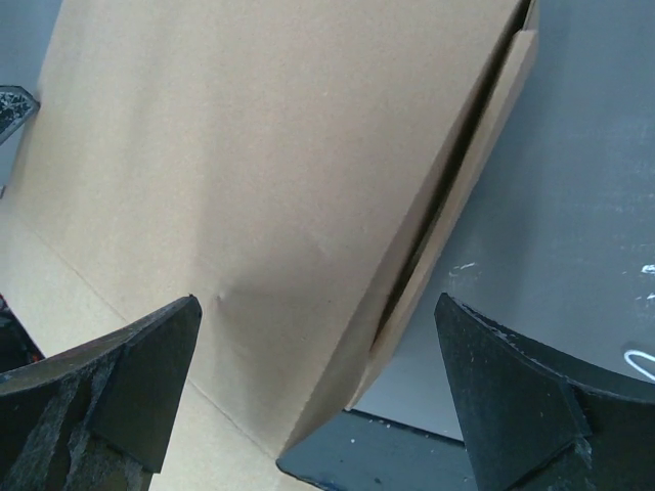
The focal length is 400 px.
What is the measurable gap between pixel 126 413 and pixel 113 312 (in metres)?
0.12

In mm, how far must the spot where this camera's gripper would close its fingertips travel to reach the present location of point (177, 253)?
69

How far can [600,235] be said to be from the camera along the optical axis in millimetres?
191

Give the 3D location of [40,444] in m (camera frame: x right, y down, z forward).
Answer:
(-0.047, 0.032, 0.065)

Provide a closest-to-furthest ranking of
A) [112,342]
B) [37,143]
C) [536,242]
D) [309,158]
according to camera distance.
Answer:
[112,342], [309,158], [536,242], [37,143]

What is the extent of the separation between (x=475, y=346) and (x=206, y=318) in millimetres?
104

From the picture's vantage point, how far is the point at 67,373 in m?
0.08

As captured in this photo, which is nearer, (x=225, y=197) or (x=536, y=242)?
(x=225, y=197)

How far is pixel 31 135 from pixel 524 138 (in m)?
0.30

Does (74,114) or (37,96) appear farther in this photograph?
(37,96)

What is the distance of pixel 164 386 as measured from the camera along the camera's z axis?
11.6 cm

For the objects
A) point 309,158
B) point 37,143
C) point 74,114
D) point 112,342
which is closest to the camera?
point 112,342

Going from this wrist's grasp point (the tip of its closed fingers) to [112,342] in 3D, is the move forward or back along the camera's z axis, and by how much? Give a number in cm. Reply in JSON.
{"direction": "back", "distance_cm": 5.2}

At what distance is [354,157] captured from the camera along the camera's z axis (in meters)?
0.13

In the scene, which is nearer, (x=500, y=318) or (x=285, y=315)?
(x=285, y=315)

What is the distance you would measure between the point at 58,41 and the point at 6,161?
0.301 feet

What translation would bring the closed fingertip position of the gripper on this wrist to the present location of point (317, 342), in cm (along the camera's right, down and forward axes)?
(0.0, 1.1, -1.4)

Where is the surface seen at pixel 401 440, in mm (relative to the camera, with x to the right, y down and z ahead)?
(48, 125, 259)

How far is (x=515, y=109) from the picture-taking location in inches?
7.86

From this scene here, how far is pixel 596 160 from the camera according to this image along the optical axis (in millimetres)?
187

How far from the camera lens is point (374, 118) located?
12.9 centimetres

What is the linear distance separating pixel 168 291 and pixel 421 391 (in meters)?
0.16

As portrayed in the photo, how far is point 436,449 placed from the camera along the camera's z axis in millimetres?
249

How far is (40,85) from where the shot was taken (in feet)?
0.83

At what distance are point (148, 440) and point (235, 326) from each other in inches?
2.13

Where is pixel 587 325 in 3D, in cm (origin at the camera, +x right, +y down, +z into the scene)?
(13.2, 3.9, 20.0)

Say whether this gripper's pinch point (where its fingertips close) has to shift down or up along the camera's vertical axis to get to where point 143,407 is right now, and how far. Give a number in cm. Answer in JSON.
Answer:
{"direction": "down", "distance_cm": 2.1}
